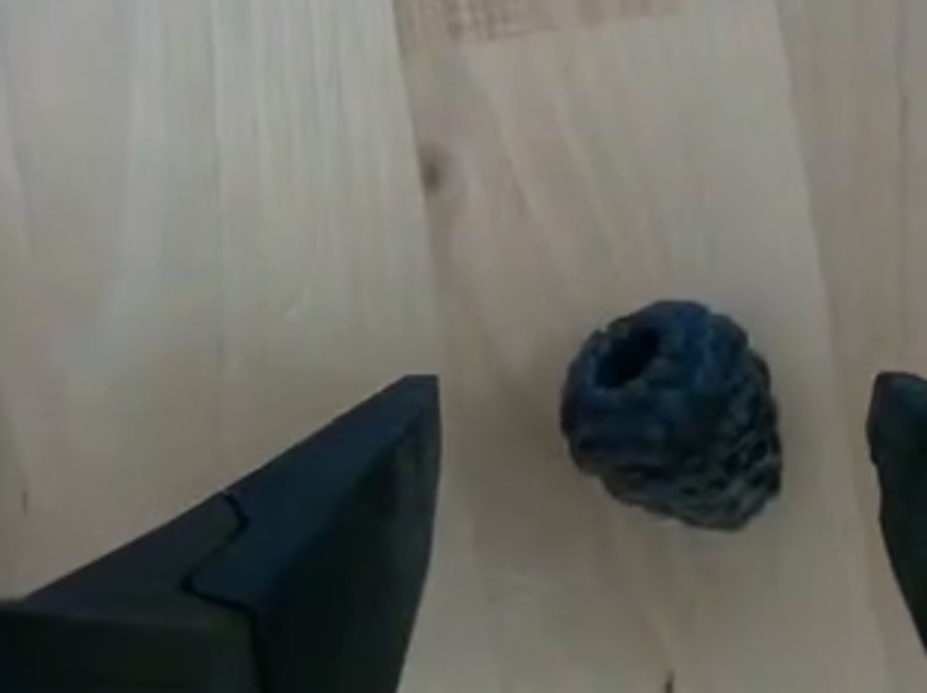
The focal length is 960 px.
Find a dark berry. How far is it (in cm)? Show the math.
Location: (674, 414)
Endpoints: (559, 415), (777, 415)
Size in pixels = 777 - 559 = 218 px
Physical size: about 2.4 cm
Depth = focal length * physical size / size in pixels = 960 * 2.4 / 218 = 10.6 cm
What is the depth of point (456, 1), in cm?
11.7
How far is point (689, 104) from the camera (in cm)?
11.8
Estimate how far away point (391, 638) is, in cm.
9.8
